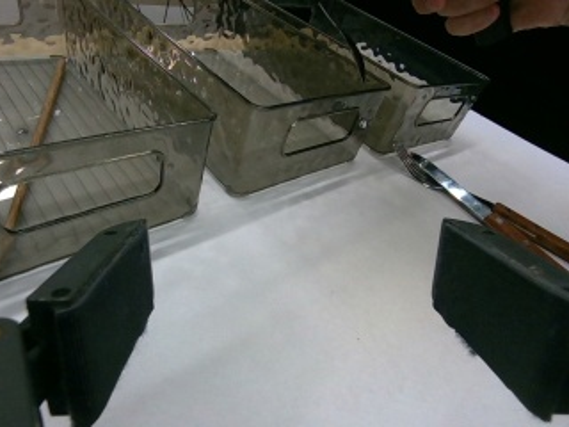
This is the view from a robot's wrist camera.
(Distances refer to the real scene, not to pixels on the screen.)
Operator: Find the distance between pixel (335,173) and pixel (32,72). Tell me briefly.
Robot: As the crow flies, pixel (335,173) to pixel (32,72) is 29.2 cm.
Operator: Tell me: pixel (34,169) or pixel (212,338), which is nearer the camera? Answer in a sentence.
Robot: In the comparison between pixel (34,169) and pixel (212,338), the closer to the camera is pixel (34,169).
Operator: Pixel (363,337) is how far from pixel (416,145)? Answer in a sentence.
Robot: The direct distance between pixel (416,145) and pixel (363,337) works out to 27.0 cm.
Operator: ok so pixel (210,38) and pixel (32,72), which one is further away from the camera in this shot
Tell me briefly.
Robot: For pixel (210,38) versus pixel (32,72), the deeper object is pixel (210,38).
